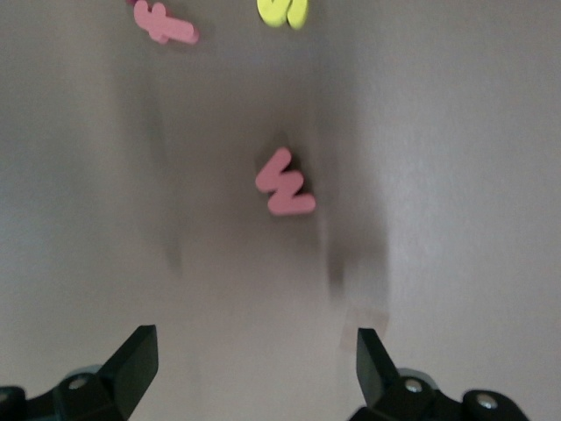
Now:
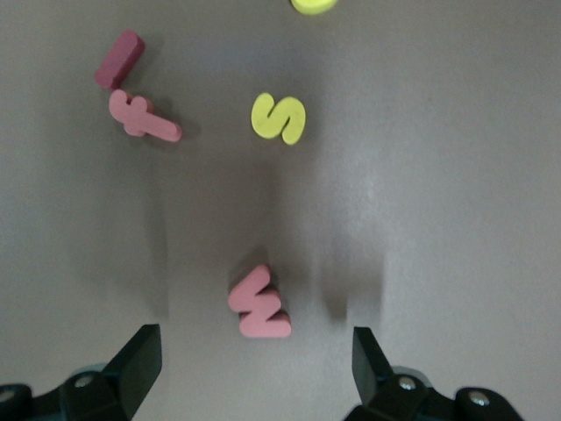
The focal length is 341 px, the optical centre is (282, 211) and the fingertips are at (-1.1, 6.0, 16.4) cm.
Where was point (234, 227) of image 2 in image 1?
[255, 116]
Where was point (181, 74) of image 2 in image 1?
out of view
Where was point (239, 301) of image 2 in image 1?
[266, 181]
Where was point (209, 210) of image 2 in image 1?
[231, 103]
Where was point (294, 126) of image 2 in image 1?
[298, 6]
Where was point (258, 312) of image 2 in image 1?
[283, 190]
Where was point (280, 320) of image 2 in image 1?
[304, 195]
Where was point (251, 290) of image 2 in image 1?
[276, 169]
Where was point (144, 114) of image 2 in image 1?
[164, 18]
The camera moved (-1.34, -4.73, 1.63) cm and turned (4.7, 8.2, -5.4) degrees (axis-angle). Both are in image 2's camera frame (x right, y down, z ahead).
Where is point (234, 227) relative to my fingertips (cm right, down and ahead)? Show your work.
Match in image 1: (255, 116)
Lens distortion: small
With the camera's turn undone = (255, 116) rotated by (-4.7, -8.2, 5.4) degrees = (214, 140)
Shift in y = 140 - 227 = -87 px
Pixels from centre = 140 - 211 = -71 px
Depth = (focal length × move down - pixels from centre × move ahead) / shift = (341 × (-4.73) - (-71) × 1.63) / (-87) = (-1612.93 - (-115.73)) / (-87) = -1497.2 / (-87) = 17.2 cm
Right of the camera = (x - centre x) × depth / focal length = (234 - 282) × 17.2 / 341 = -2.4 cm
Down from the camera = (y - centre y) × depth / focal length = (227 - 211) × 17.2 / 341 = 0.8 cm
Offset = (right, down, depth) - fingertips = (-2.4, 0.8, 17.2) - (-1.1, 6.0, 16.4) = (-1.3, -5.2, 0.8) cm
Is that point where the fingertips would close? no
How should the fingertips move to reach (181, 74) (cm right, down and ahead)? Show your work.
Match in image 1: out of view, so can't triangulate
Depth by eye ≈ 16.0 cm
Right of the camera = (x - centre x) × depth / focal length = (181 - 282) × 16.0 / 341 = -4.7 cm
Down from the camera = (y - centre y) × depth / focal length = (74 - 211) × 16.0 / 341 = -6.4 cm
Offset = (right, down, depth) - fingertips = (-4.7, -6.4, 16.0) - (-1.1, 6.0, 16.4) = (-3.6, -12.4, -0.4) cm
Is that point where the fingertips would close? no
